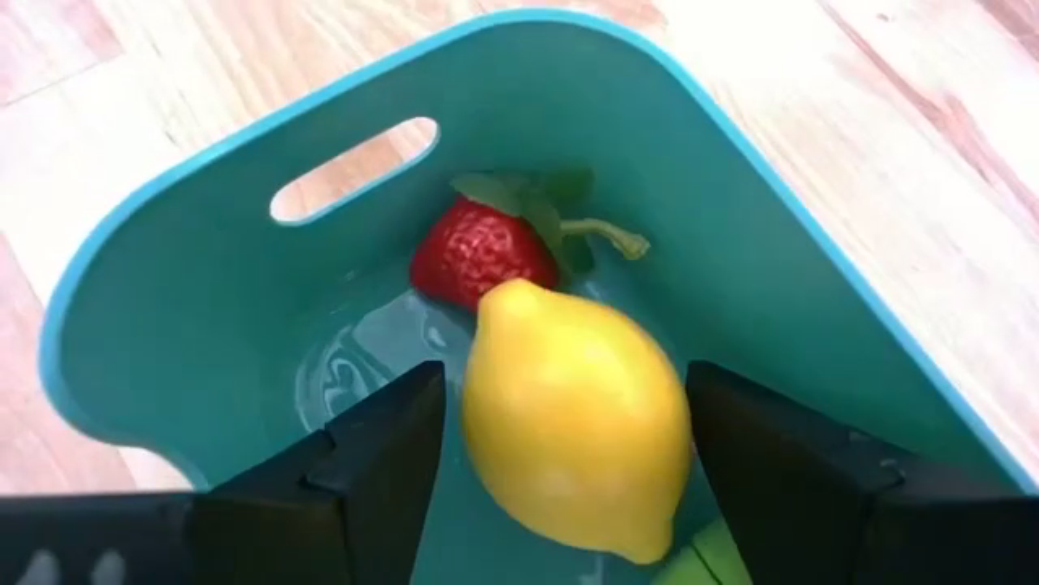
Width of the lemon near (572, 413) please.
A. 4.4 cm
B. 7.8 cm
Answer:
A
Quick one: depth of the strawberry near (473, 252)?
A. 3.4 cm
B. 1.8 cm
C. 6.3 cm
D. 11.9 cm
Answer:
D
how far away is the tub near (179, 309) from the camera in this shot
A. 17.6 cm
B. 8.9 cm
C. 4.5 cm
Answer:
B
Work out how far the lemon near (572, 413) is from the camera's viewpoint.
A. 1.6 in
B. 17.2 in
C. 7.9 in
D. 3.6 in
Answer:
D
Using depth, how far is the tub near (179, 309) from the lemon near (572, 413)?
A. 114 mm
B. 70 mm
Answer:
B
